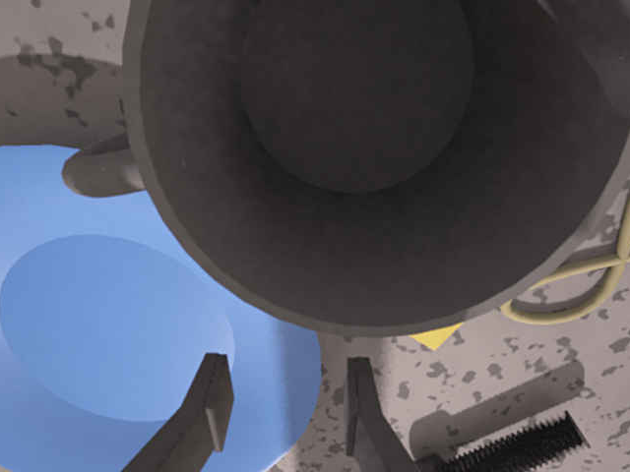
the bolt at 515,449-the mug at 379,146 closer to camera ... mug
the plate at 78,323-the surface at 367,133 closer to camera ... surface at 367,133
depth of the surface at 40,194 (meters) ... 0.166
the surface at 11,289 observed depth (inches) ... 7.8
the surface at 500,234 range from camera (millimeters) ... 99
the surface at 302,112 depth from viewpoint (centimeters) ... 15.8
